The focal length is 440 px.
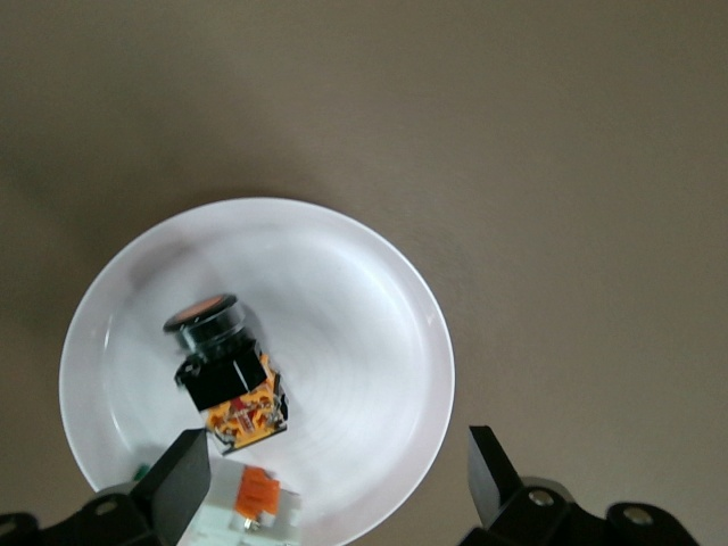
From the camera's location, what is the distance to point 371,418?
0.771ft

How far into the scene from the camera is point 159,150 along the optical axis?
205mm

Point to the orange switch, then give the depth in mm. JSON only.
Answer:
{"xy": [223, 364], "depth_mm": 192}

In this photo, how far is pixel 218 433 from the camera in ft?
0.652

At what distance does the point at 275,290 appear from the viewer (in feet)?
0.719

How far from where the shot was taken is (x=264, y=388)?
19.9 centimetres

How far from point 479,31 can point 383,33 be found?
0.048 m

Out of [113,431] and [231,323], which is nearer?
[231,323]

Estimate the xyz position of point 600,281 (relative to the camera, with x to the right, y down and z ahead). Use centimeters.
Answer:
(13.2, 0.4, 24.7)

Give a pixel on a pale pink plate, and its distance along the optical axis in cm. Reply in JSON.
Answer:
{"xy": [342, 331], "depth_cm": 22.6}

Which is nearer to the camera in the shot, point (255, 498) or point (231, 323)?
point (231, 323)

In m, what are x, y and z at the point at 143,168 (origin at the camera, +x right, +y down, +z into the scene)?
(-0.104, -0.050, 0.205)

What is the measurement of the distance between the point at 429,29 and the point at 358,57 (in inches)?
1.49

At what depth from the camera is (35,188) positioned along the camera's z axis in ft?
0.655

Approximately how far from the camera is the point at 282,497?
0.228 metres

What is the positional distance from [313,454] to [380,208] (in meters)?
0.135

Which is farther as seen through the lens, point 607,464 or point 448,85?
point 607,464

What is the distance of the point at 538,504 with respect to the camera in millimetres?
101

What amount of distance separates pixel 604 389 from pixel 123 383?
26.3 cm
